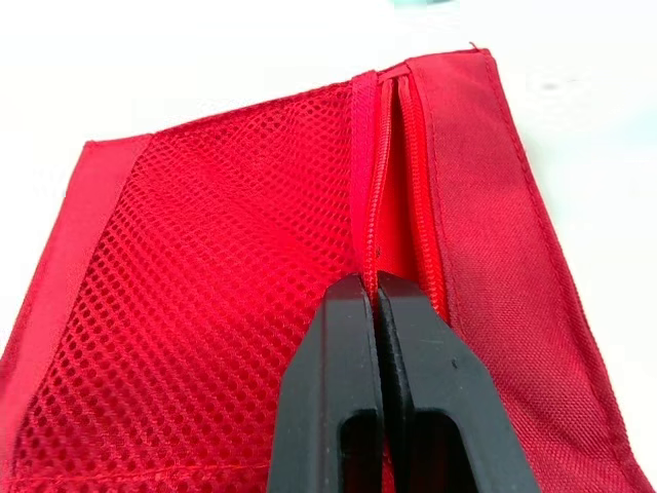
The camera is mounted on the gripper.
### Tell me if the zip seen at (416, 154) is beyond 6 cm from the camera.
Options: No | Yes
Yes

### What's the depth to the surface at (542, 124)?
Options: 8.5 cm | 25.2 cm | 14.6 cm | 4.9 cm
14.6 cm

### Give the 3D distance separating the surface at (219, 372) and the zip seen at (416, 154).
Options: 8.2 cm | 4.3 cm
8.2 cm

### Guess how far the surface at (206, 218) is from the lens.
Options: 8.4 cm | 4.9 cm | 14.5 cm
14.5 cm

